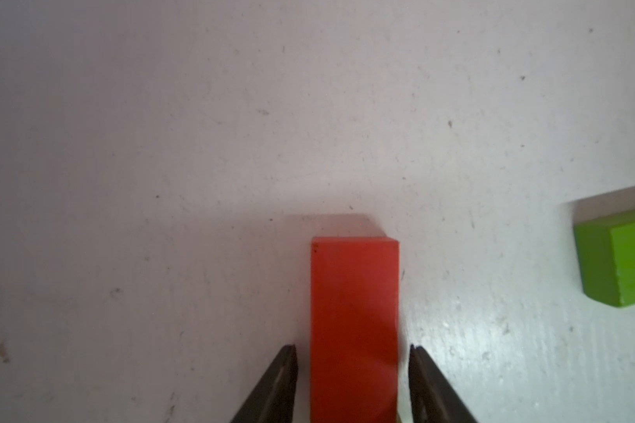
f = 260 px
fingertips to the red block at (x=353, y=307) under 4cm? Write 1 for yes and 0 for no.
1
